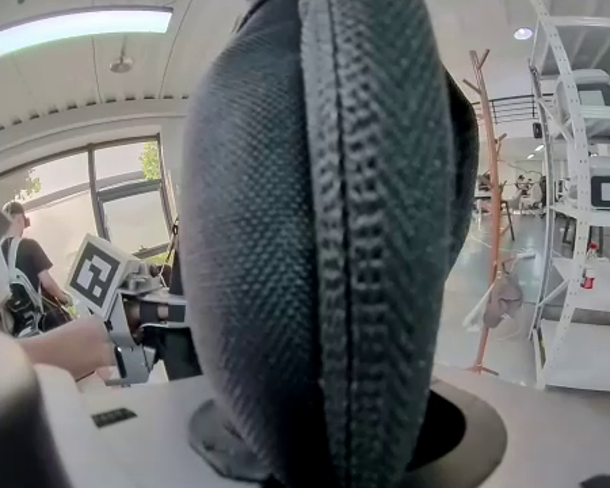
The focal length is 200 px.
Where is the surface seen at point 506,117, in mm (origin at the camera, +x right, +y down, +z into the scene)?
(5508, -3910, 3621)

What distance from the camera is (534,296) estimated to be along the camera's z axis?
0.916 meters

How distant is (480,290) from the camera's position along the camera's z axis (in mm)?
1307

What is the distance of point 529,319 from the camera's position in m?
0.863

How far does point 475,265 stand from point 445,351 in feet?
4.175

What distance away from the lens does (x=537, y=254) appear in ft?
4.897

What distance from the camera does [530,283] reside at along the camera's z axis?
1073 mm

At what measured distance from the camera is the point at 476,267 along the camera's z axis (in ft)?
5.720

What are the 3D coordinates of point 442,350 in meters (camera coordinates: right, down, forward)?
(1.017, 0.814, 1.195)

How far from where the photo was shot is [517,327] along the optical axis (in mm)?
939

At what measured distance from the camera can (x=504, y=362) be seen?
82.1 cm

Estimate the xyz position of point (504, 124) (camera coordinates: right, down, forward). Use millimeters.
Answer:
(5394, -3640, 3640)

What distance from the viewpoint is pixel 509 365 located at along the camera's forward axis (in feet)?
2.576
